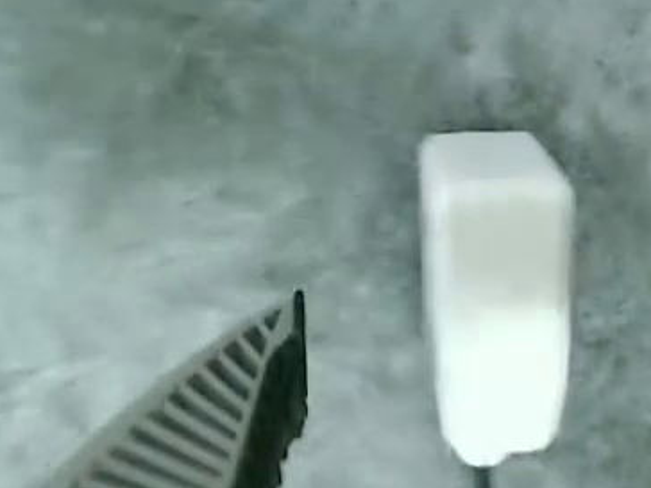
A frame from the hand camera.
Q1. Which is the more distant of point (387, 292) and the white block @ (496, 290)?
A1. point (387, 292)

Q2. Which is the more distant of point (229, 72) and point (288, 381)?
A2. point (229, 72)

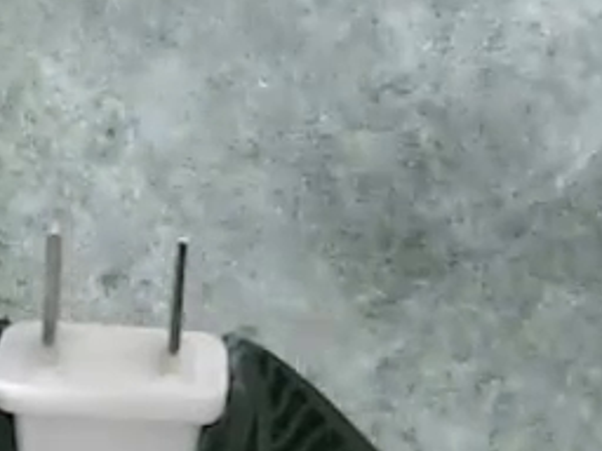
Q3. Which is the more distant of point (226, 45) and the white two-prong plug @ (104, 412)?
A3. point (226, 45)

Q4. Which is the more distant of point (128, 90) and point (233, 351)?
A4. point (128, 90)

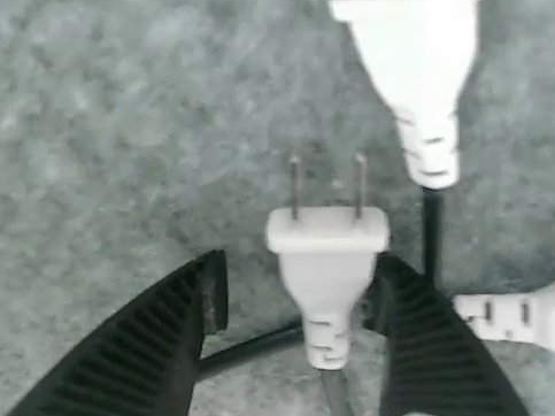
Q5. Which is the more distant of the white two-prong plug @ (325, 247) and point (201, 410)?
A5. point (201, 410)

